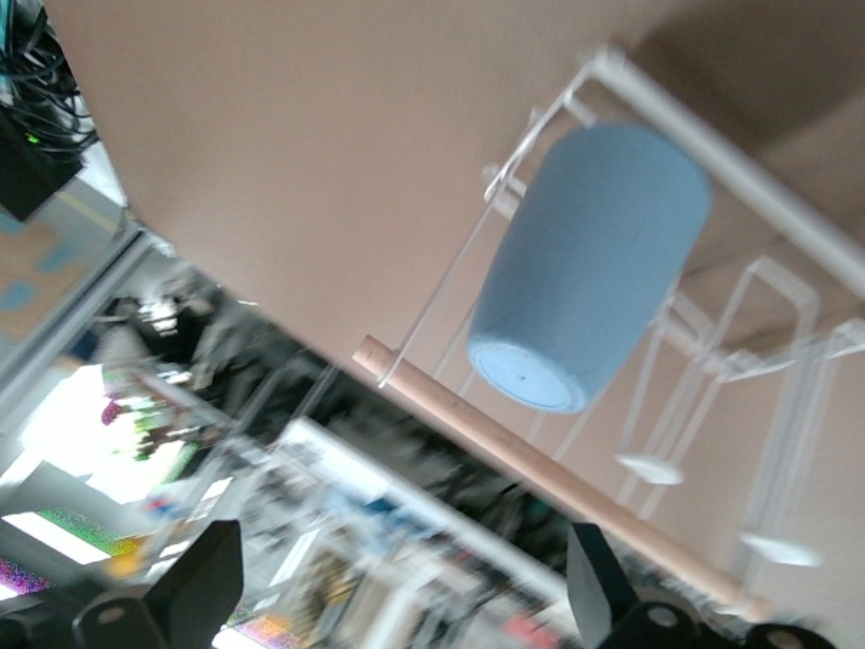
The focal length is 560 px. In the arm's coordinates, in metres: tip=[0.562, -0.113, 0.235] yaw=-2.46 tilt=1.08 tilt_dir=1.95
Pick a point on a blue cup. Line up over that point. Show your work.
Blue cup: at (590, 265)
Spot straight below the gripper: (527, 334)
Error right in the image ≈ 0.010 m
Error up in the image ≈ 0.007 m
Image right, in the arm's axes = (cos(yaw), sin(yaw)) = (cos(-2.46), sin(-2.46)) = (-0.777, -0.630)
Image up, in the arm's axes = (-sin(yaw), cos(yaw)) = (0.630, -0.777)
Move = error right × image right + error up × image up = 0.010 × (-0.777, -0.630) + 0.007 × (0.630, -0.777) = (-0.003, -0.012) m
Target = tip + move = (0.562, -0.113) + (-0.003, -0.012) = (0.559, -0.125) m
Length of the move = √((-0.003)² + (-0.012)²) = 0.012 m
Lined up before the move (within 0.02 m)? 0.012 < 0.02, so yes
